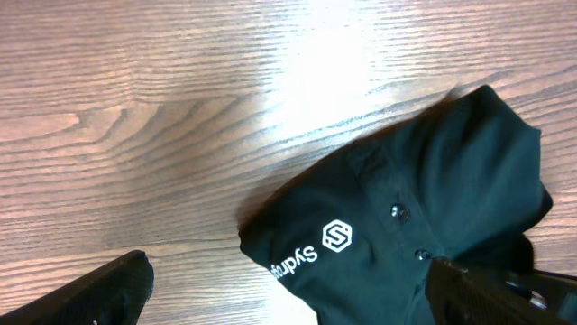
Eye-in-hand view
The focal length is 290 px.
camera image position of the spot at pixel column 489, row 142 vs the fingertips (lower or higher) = higher
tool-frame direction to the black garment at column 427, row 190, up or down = down
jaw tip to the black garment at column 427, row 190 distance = 18.8 cm
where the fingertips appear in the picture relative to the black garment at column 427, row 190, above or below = below
